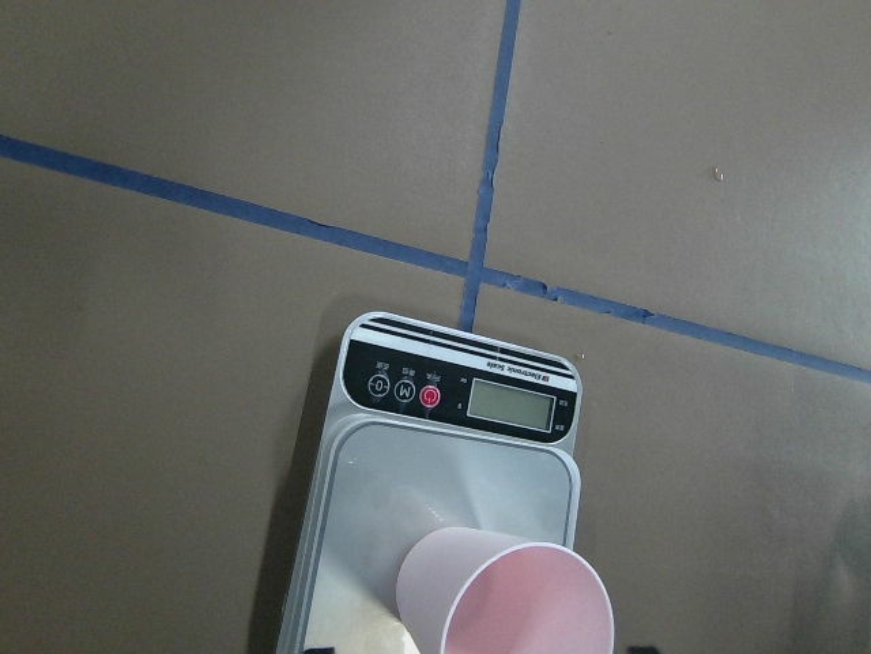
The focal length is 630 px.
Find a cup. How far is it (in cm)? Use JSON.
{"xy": [487, 589], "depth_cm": 30.7}
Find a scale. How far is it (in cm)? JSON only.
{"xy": [452, 425], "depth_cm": 34.5}
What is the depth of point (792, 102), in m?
0.493
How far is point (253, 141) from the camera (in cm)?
33.2
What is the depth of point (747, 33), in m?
0.480
